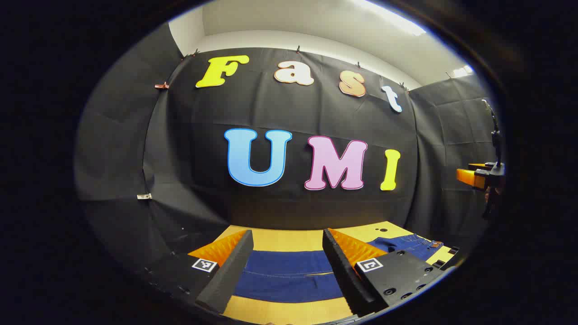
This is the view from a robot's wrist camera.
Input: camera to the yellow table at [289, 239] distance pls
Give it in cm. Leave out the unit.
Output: 64.9
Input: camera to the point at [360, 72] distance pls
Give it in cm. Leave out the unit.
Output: 63.4
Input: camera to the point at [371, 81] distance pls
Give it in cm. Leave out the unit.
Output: 64.0
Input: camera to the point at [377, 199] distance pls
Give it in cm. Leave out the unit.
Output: 67.0
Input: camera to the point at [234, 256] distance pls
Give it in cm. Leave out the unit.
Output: 7.9
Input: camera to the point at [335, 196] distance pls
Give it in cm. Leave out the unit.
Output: 65.7
